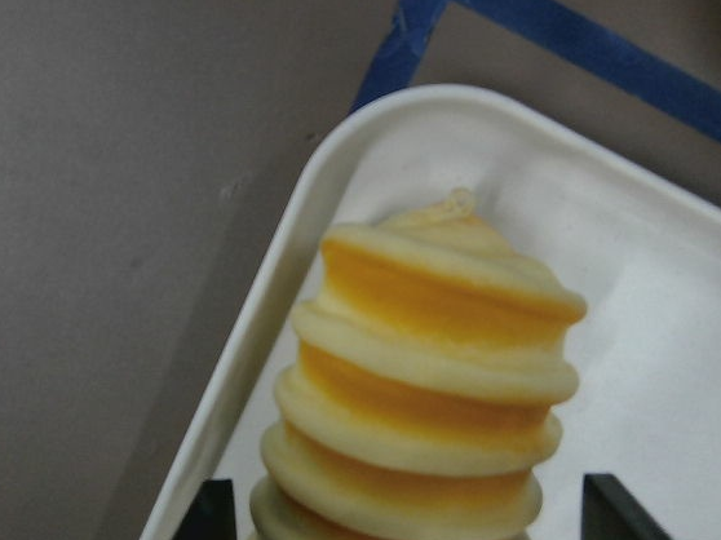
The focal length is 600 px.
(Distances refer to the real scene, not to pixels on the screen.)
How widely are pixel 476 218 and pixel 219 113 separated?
0.064 meters

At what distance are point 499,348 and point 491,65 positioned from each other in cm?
6.6

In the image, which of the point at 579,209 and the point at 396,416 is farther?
the point at 579,209

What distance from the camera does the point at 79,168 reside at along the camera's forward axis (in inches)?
5.56

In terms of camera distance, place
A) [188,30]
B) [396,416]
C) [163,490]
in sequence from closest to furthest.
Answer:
[396,416], [188,30], [163,490]

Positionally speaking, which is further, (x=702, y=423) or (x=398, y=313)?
(x=702, y=423)

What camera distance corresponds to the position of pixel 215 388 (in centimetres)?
14.9

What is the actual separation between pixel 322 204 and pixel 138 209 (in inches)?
1.75

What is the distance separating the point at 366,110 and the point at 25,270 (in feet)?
0.302

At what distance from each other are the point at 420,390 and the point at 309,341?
0.081ft

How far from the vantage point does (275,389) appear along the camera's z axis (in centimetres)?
12.8

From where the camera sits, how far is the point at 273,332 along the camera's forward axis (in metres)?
0.150

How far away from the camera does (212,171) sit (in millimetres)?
143

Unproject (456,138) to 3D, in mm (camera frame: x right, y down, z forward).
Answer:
(22, -30, 139)

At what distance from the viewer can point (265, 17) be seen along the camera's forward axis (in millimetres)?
134

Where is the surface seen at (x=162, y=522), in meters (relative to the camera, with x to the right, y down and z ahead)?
(-0.053, 0.067, 0.159)

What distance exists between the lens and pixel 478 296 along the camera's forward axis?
4.39 inches

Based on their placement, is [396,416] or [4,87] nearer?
[396,416]

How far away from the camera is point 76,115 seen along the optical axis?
0.453ft

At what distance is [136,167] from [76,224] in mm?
21

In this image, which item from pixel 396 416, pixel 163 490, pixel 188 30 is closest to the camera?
pixel 396 416

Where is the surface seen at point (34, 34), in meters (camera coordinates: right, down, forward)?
(-0.072, -0.052, 0.133)

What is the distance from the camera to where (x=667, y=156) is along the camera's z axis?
145 mm
